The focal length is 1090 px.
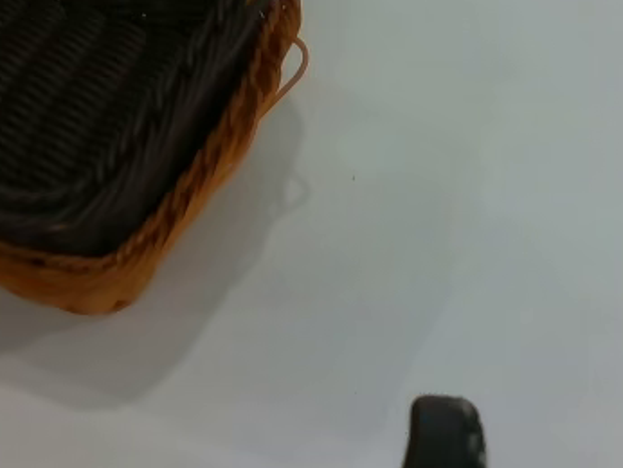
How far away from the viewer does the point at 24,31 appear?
57.8 centimetres

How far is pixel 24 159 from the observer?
0.537m

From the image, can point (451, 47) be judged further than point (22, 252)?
Yes

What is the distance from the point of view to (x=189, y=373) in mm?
496

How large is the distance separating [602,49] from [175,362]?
0.968 ft

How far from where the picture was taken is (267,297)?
51.6 cm

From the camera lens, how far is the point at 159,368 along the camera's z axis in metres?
0.496

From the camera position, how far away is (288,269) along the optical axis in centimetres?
52.5

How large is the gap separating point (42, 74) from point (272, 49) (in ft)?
0.431

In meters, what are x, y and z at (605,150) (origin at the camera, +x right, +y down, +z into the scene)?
(0.154, -0.044, 0.570)

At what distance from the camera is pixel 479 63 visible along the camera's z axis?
0.594 m

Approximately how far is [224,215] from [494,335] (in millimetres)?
142

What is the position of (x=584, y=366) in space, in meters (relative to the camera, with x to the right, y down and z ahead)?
(0.125, 0.061, 0.506)

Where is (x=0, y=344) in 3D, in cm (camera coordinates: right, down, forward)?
(-13.9, 4.9, 50.1)

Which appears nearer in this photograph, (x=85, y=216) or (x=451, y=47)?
(x=85, y=216)

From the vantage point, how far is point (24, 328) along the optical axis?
0.505m

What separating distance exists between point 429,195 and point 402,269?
0.046 m

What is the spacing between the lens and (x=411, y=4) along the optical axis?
2.017 feet

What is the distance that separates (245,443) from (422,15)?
0.267 m

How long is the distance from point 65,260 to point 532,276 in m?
0.223
